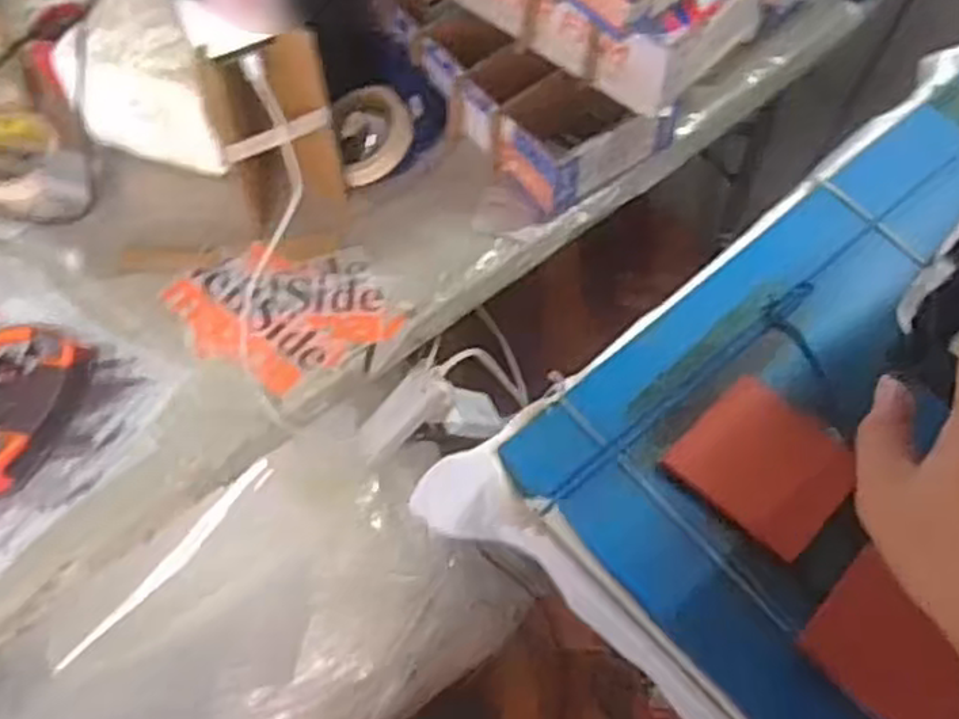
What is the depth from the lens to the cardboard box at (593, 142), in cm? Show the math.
Opposite edges: (535, 207), (670, 117)
Physical size across the view: about 15.0 cm
Size in the image = sqrt((670 - 535)^2 + (207 - 117)^2) = 162 px
Focal length: about 910 px
Depth = focal length * physical size / size in the image = 910 * 15.0 / 162 = 84.3 cm
